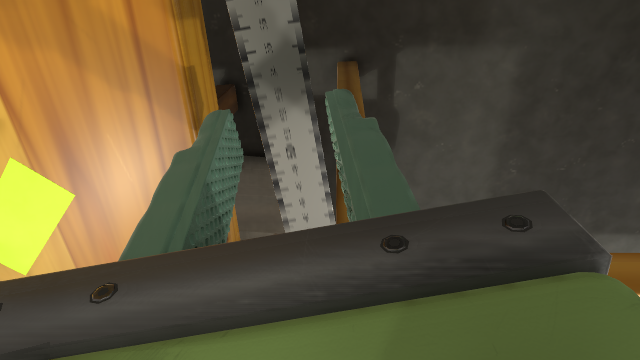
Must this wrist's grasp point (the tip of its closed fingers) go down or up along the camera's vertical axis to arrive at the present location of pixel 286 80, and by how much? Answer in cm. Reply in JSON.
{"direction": "up", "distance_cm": 2.0}

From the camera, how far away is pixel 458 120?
3.298 feet

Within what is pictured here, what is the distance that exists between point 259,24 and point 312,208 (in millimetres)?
96

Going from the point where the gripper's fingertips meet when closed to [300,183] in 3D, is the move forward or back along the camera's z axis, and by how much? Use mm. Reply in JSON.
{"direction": "forward", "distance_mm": 28}

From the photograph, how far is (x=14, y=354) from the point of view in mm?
62

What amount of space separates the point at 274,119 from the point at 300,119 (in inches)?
0.48

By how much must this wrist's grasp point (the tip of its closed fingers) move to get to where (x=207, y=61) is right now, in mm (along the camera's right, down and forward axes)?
(-41, -36, 27)

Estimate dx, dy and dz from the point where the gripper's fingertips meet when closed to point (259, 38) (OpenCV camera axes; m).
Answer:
(-0.009, -0.035, -0.009)

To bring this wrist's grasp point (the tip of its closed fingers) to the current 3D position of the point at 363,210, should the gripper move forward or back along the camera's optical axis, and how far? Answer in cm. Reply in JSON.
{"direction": "back", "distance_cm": 8.5}

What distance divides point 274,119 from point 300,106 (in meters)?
0.01

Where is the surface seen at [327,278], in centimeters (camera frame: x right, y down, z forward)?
(0.1, 1.6, 6.5)

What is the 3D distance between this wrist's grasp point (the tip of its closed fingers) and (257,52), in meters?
0.03

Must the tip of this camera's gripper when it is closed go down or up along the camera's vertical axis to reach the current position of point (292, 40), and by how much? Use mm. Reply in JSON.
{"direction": "up", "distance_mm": 35}

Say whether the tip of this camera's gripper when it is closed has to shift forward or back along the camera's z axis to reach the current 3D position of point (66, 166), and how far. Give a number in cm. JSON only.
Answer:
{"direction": "forward", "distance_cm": 2.4}

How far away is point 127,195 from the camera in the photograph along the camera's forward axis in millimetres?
215

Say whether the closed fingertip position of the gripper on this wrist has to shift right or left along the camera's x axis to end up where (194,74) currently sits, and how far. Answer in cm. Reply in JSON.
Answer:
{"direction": "left", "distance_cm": 4.2}

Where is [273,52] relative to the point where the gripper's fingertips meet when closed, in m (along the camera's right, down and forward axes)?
(-0.004, -0.031, -0.006)

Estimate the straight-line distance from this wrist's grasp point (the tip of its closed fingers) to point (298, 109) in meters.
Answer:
0.01

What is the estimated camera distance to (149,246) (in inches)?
3.87

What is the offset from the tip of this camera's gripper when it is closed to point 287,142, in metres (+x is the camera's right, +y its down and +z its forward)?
(0.001, 0.006, 0.016)
